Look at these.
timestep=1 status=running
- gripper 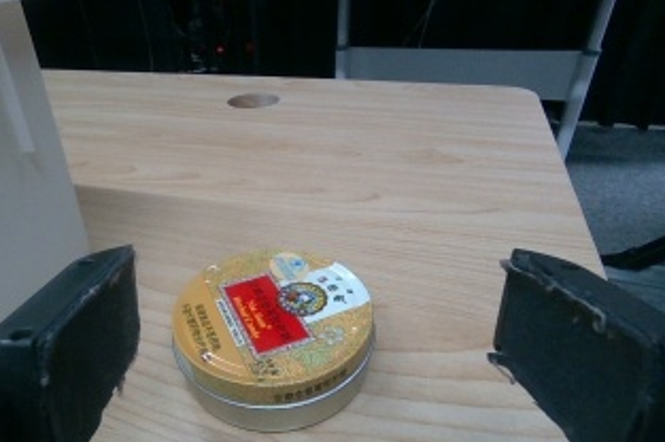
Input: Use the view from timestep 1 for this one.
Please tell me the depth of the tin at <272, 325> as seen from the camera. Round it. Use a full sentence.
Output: The depth of the tin at <272, 325> is 6 inches.
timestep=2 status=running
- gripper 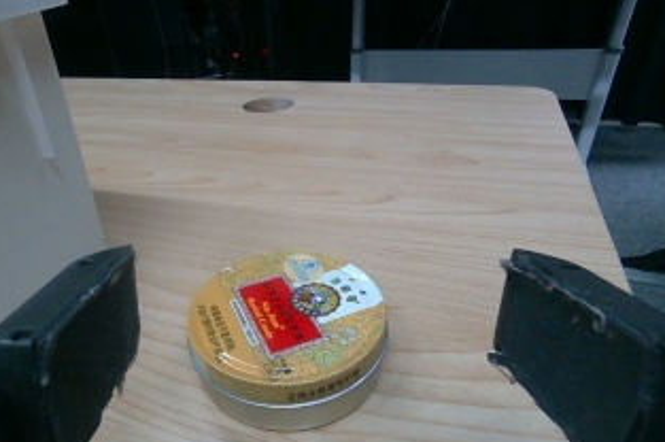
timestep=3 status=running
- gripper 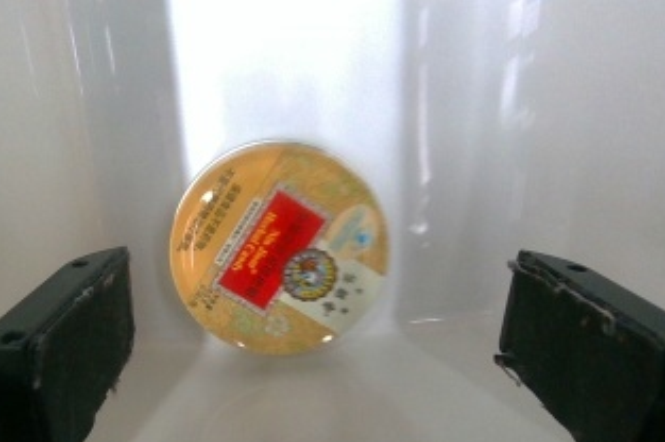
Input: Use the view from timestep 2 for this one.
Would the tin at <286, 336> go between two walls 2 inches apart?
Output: no
